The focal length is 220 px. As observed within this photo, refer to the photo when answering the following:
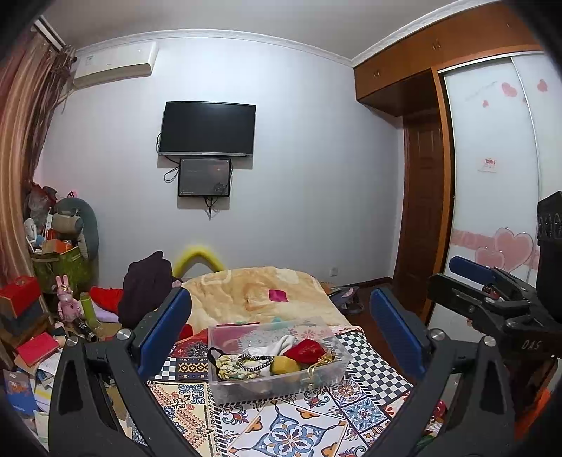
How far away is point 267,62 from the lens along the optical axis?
1.540 meters

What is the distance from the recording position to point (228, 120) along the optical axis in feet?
4.834

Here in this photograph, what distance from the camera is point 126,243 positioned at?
1.406 meters

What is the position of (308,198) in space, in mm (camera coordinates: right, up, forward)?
(239, 254, 1871)

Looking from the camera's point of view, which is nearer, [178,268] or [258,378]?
[258,378]

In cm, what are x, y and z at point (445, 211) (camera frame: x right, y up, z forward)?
(108.3, 10.5, 111.7)

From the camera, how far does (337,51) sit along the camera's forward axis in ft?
5.381

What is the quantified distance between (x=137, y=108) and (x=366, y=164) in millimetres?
2207

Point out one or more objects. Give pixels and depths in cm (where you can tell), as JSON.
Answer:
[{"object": "dark bead bracelet", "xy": [254, 362]}, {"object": "white cloth", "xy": [277, 346], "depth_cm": 37.0}, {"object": "yellow pouch", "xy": [283, 366], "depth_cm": 30.5}, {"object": "clear plastic box", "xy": [316, 381]}, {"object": "red pouch", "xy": [304, 349], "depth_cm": 36.1}, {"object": "wardrobe", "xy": [492, 175]}]

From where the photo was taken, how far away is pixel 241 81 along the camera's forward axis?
1.507 m

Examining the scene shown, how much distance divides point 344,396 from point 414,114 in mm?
2644

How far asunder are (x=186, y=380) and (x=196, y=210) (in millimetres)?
1411

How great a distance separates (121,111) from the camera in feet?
3.974

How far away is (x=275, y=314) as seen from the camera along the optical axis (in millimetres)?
765

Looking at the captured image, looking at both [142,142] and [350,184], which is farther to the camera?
[350,184]

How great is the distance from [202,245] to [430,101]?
2.497 m

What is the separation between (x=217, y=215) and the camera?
5.377ft

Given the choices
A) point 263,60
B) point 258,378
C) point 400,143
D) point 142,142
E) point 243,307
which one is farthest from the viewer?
point 400,143
